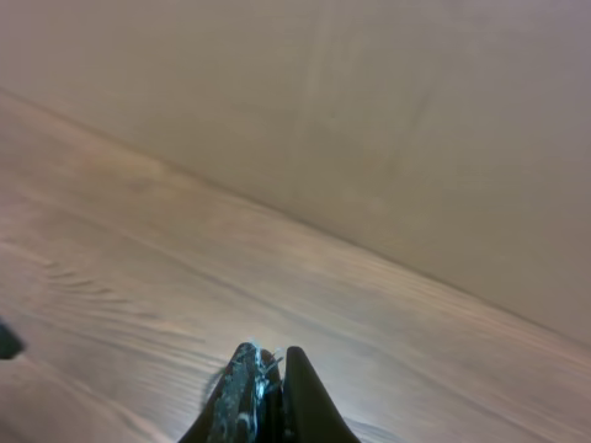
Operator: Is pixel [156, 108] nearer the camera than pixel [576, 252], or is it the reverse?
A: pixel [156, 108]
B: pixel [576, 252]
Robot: B
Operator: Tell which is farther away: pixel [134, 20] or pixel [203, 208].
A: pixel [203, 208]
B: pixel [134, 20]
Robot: A
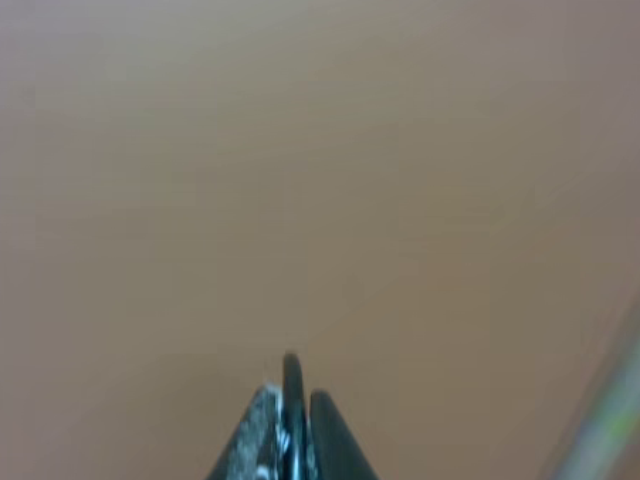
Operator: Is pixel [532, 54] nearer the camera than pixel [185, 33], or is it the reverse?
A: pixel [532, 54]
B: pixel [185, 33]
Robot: B
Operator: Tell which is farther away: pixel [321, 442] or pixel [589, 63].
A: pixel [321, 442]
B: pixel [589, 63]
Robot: B
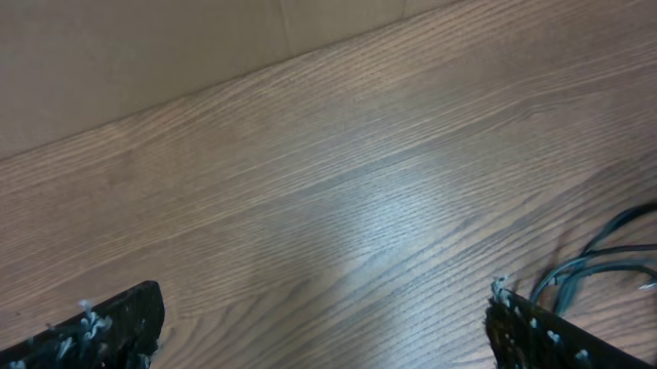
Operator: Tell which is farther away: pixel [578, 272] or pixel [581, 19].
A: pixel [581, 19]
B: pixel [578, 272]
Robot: A
